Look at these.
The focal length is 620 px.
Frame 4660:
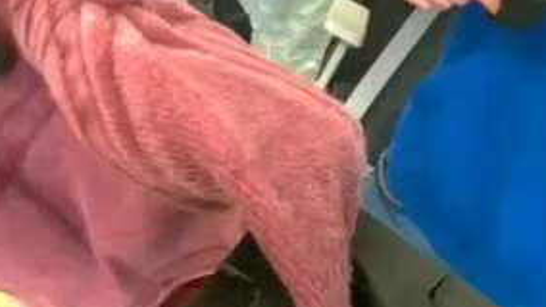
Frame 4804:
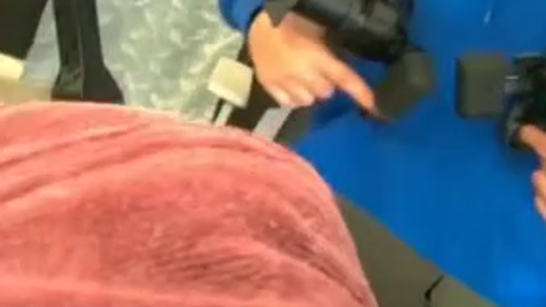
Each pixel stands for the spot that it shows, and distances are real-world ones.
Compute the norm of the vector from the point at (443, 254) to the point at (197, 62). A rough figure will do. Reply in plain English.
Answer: Straight-line distance, the point at (443, 254) to the point at (197, 62): 185 cm.
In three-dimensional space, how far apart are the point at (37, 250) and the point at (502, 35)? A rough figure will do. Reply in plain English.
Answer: The vector from the point at (37, 250) to the point at (502, 35) has a length of 65 cm.
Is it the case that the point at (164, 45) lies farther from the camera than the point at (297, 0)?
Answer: yes
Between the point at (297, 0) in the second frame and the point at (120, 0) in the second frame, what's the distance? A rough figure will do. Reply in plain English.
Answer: In the real scene, the point at (297, 0) in the second frame and the point at (120, 0) in the second frame are separated by 210 cm, point to point.
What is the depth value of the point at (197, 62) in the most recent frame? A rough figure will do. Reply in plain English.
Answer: Seen from the camera, the point at (197, 62) in the most recent frame lies at a depth of 245 cm.
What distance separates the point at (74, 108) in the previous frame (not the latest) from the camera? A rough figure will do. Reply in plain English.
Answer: The z-distance from the camera to the point at (74, 108) in the previous frame (not the latest) is 10 cm.
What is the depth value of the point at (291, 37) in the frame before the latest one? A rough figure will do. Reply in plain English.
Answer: Relative to the camera, the point at (291, 37) in the frame before the latest one sits at a depth of 251 cm.
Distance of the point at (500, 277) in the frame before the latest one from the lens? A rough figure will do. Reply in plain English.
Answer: The camera depth at the point at (500, 277) in the frame before the latest one is 77 cm.
